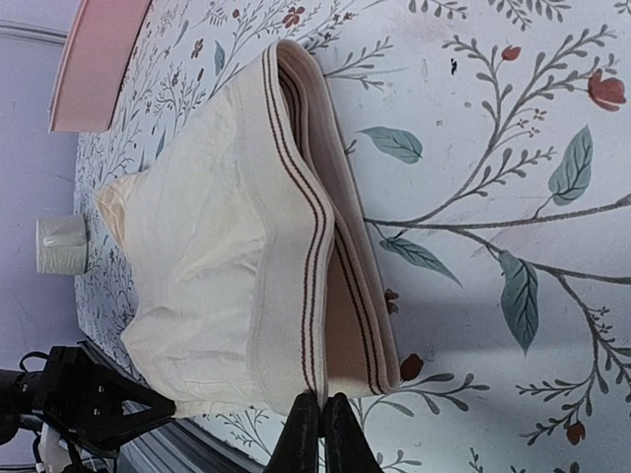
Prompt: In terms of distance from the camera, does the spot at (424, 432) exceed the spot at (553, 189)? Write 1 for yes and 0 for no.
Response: 1

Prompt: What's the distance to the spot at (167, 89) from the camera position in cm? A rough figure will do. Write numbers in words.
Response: Twenty-four centimetres

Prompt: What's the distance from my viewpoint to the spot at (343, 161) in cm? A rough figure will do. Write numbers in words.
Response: Twelve centimetres

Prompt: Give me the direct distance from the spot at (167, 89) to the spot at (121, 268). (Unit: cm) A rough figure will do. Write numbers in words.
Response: Nineteen centimetres

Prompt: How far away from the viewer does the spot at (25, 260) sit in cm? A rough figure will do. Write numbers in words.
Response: Fifty-two centimetres

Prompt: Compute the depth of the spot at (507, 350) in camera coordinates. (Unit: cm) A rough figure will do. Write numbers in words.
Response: Nine centimetres

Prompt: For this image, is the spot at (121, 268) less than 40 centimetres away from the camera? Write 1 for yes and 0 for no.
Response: 1

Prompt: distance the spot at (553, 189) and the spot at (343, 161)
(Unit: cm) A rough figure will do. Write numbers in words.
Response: Seven centimetres

